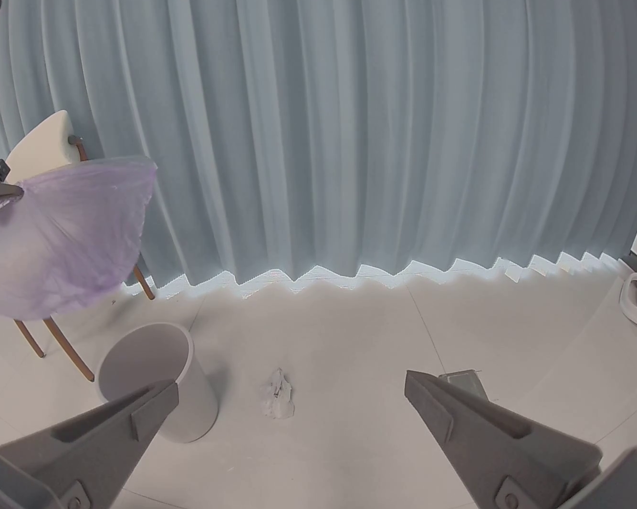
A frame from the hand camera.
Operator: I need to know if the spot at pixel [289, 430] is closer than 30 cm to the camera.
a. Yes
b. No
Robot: b
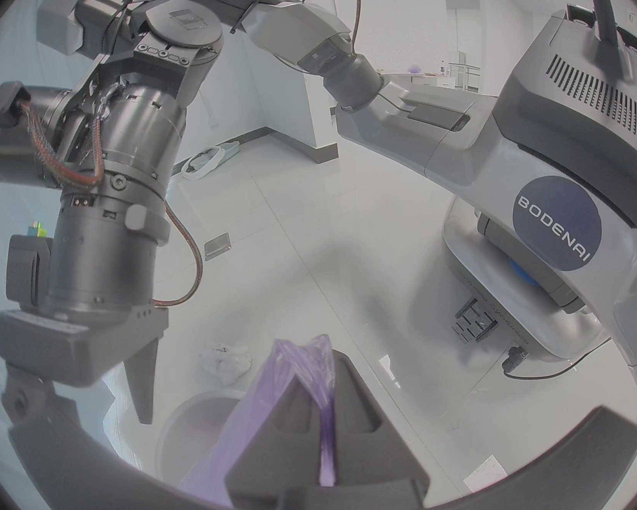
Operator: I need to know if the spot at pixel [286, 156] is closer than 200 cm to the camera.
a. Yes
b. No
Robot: a
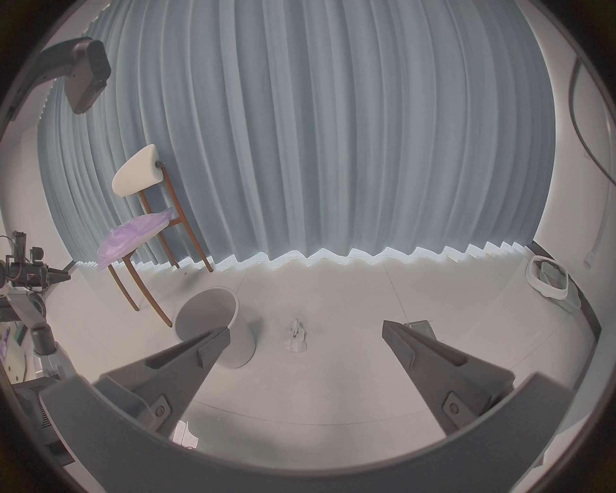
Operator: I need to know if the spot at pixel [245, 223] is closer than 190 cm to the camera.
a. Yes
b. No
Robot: a
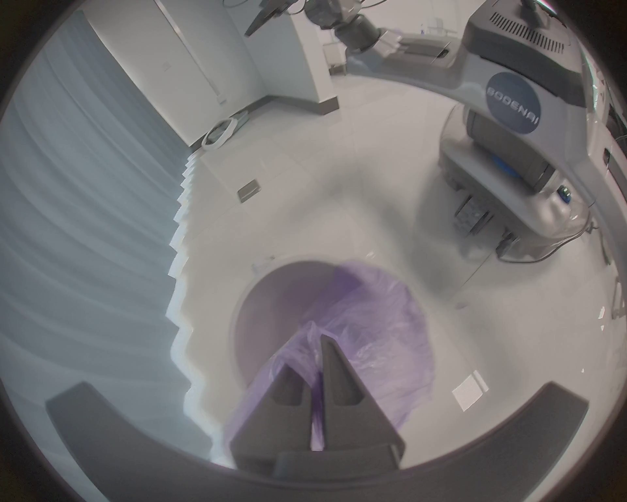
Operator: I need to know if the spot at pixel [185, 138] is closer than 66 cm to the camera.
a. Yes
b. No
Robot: b
